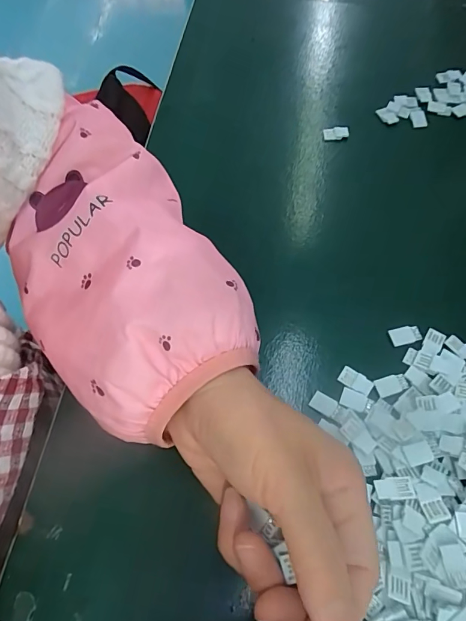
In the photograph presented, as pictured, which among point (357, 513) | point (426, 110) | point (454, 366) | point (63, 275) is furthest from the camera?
point (426, 110)

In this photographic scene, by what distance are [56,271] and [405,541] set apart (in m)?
0.235

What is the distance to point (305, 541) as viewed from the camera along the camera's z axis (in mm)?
154

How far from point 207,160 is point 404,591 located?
0.346m

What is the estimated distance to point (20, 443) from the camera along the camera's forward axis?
8.64 inches

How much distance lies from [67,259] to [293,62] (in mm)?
326

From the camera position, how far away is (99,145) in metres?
0.245

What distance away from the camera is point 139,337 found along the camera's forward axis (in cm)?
18.2

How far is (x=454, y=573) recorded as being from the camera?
0.196 m

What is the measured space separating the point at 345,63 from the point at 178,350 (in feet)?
1.203

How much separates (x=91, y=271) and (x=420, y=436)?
20.7 centimetres

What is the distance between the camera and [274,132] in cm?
35.7

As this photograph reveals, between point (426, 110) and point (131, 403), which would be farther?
point (426, 110)

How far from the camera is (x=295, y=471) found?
0.532 ft

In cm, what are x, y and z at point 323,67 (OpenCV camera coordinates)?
(8.9, -23.9, 39.7)

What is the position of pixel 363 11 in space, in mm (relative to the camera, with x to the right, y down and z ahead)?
(139, -321, 433)

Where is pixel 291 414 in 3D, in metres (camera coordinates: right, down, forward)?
(0.027, 0.048, 0.188)

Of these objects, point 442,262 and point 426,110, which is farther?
point 442,262

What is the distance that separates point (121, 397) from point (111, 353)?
0.072 ft

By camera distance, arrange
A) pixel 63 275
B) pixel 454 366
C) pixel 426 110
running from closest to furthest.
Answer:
pixel 63 275 < pixel 454 366 < pixel 426 110

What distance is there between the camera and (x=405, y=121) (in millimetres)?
363

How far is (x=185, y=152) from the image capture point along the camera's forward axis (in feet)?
1.231

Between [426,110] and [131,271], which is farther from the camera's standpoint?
[426,110]
